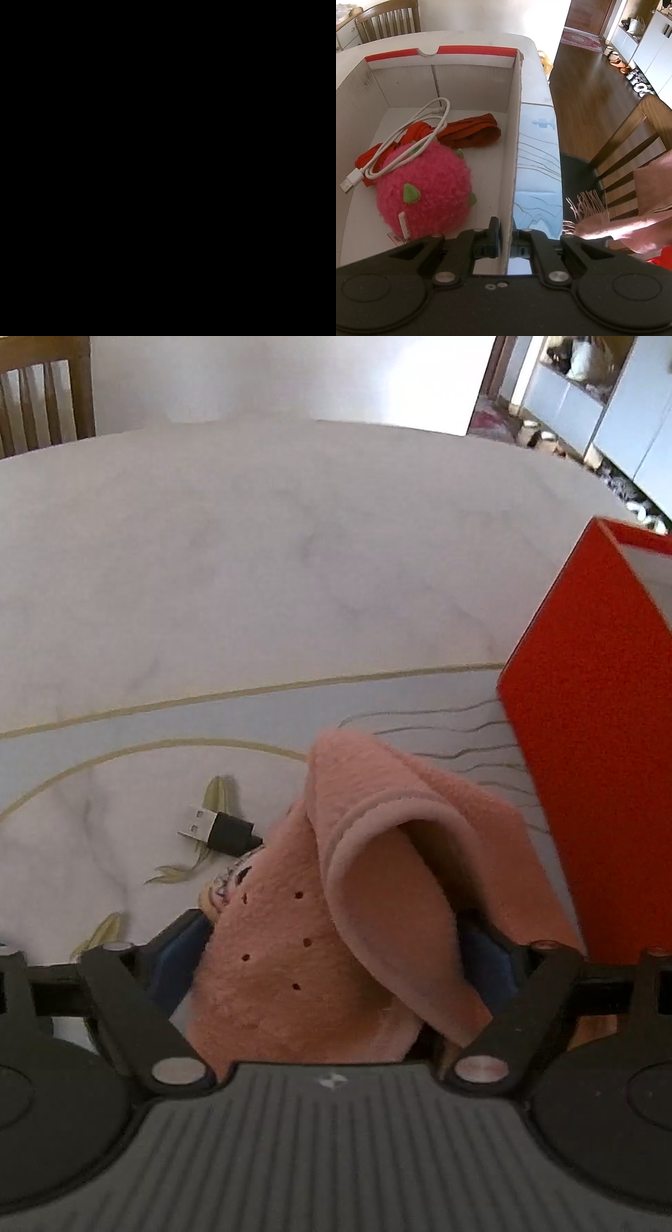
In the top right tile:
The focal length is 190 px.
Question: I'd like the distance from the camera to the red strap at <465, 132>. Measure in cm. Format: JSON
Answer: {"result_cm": 21.9}

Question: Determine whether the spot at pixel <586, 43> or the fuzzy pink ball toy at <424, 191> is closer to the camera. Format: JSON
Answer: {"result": "fuzzy pink ball toy at <424, 191>"}

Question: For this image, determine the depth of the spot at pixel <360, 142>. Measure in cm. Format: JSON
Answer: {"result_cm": 21.4}

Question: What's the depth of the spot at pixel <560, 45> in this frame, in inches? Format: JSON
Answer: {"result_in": 71.0}

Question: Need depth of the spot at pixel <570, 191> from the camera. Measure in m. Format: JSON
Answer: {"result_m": 0.578}

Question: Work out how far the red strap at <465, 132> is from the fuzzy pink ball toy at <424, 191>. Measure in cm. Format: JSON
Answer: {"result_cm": 10.2}

